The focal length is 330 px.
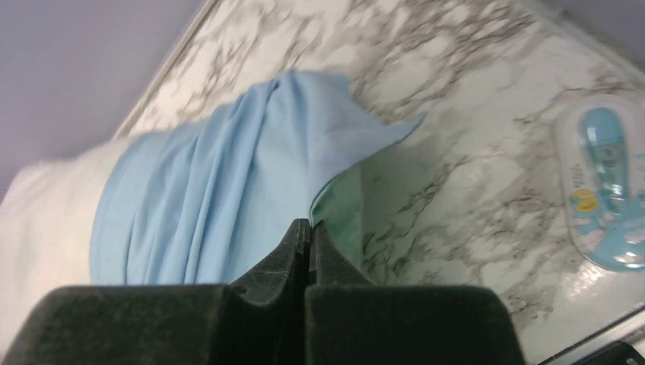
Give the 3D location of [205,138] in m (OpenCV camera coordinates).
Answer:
(-0.113, -0.044, 0.312)

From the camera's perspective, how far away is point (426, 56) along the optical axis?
40.8 cm

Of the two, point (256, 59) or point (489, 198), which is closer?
point (489, 198)

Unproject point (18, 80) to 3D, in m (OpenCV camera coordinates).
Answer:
(-0.510, -0.174, 0.544)

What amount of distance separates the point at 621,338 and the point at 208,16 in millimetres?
736

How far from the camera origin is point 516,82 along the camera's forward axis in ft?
1.176

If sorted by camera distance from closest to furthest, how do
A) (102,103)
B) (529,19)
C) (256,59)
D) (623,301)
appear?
(623,301), (529,19), (256,59), (102,103)

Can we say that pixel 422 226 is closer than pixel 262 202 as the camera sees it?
No

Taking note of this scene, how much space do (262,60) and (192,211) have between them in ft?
1.095

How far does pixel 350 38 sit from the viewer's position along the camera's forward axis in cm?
46.0

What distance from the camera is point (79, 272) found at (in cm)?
32.8

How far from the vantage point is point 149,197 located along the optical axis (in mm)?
307

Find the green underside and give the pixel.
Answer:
(338,205)

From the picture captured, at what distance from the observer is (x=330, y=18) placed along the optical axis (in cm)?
47.8

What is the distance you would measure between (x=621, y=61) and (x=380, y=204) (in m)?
0.281

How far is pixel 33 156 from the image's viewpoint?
2.160ft

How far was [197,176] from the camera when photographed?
0.972ft

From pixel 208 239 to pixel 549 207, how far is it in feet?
1.097
